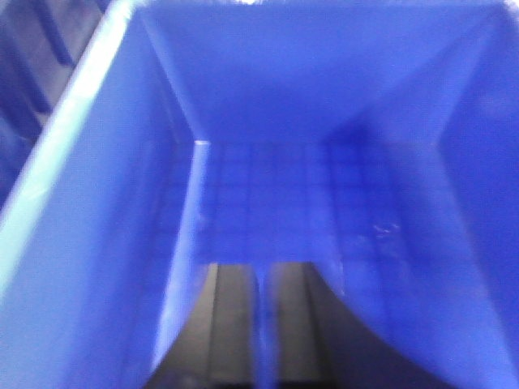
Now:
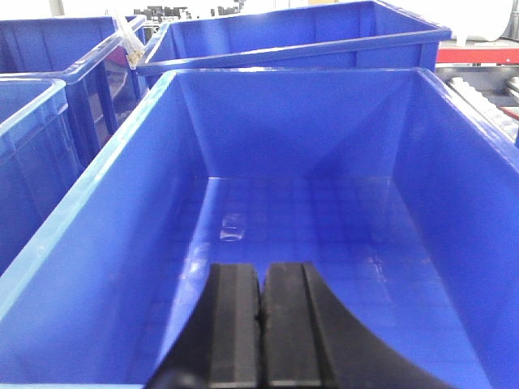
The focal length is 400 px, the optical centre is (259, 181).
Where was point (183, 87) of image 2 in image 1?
[149, 28]
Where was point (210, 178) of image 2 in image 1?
[197, 143]
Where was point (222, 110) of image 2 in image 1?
[208, 57]
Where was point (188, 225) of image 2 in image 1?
[169, 225]
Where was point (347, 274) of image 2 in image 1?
[378, 315]
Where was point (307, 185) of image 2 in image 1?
[324, 155]
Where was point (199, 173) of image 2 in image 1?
[181, 137]
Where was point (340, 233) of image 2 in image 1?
[369, 243]
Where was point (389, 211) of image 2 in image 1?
[433, 203]
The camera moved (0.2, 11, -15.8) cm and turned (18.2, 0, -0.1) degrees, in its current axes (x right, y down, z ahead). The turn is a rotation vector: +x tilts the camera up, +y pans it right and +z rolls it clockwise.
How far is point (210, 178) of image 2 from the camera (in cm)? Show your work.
In image 1: (197, 143)
Lens distortion: small
With the camera's turn undone = (197, 143) rotated by (-18.2, 0, 0.1) degrees = (196, 272)
Disparity in y = 272 - 178 = 94 px
Pixels from centre = 272 - 181 = 91 px
Depth = (focal length · move down - pixels from centre · move ahead) / disparity = (400 · 11 - 91 · (-15.8)) / 94 = (4400 - (-1437.8)) / 94 = 5837.8 / 94 = 62.1 cm
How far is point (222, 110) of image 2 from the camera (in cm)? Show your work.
In image 1: (208, 57)
Lens distortion: small
With the camera's turn undone = (208, 57) rotated by (-18.2, 0, 0.1) degrees = (210, 188)
Disparity in y = 188 - 110 = 78 px
Pixels from centre = 188 - 181 = 7 px
Depth = (focal length · move down - pixels from centre · move ahead) / disparity = (400 · 11 - 7 · (-15.8)) / 78 = (4400 - (-110.6)) / 78 = 4510.6 / 78 = 57.8 cm
